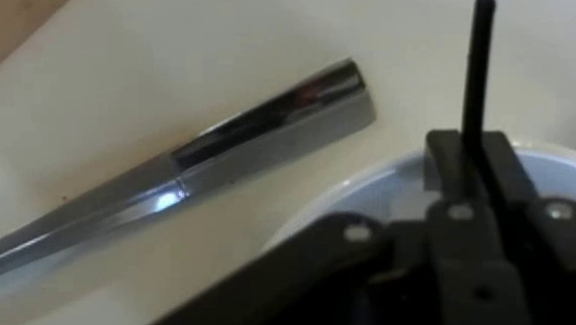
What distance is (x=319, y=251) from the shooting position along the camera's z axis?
117 millimetres

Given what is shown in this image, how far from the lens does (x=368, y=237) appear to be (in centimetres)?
12.0

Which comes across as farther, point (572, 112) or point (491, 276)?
point (572, 112)

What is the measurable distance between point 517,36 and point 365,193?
2.35 inches

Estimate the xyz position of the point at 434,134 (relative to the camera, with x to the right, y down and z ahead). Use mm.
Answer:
(33, -6, 164)

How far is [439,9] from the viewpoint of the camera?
0.630 feet

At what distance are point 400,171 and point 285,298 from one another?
0.315 feet

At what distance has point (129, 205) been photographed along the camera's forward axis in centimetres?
19.4

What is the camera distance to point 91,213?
19.2 cm

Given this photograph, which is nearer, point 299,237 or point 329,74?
point 299,237

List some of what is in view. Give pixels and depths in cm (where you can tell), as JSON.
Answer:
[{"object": "polished steel fork", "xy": [90, 218], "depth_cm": 19.3}, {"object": "black scoop", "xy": [481, 54]}]

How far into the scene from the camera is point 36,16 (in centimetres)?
18.1

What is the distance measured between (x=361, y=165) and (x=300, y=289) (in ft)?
0.32

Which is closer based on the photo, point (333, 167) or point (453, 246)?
point (453, 246)

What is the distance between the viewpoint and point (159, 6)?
7.25 inches

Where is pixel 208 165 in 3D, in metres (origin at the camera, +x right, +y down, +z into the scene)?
(-0.020, 0.001, 0.193)

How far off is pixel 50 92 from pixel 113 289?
5.5 cm

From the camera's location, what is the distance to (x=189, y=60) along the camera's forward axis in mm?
189
